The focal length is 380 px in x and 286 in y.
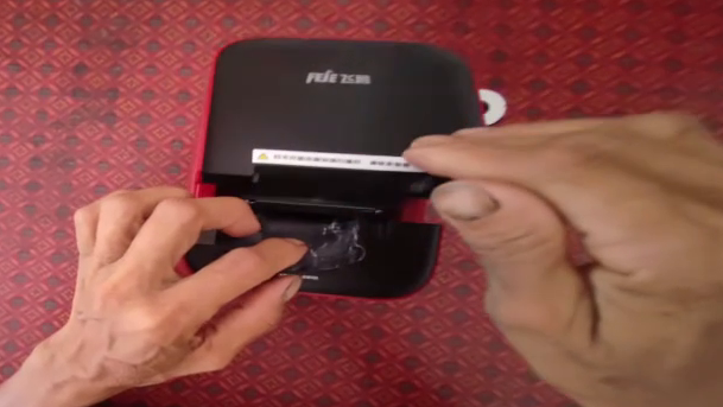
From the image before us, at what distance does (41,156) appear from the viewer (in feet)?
0.80

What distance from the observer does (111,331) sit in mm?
127

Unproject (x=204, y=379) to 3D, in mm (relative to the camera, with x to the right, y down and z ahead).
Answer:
(-92, 170, 257)

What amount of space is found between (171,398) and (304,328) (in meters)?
0.12

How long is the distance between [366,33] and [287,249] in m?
0.27

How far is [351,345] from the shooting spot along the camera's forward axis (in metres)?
0.31

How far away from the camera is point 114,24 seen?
0.29 m

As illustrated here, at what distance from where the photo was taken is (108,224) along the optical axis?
13.1 cm

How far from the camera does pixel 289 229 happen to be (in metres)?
0.21

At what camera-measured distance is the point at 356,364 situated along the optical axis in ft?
1.03

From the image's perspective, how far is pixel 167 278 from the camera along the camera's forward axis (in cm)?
13.9

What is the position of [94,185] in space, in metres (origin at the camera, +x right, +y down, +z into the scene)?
(-0.179, -0.031, 0.255)

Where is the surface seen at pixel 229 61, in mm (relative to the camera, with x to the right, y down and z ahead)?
(-60, -95, 211)

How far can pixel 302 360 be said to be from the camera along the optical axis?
0.964 ft
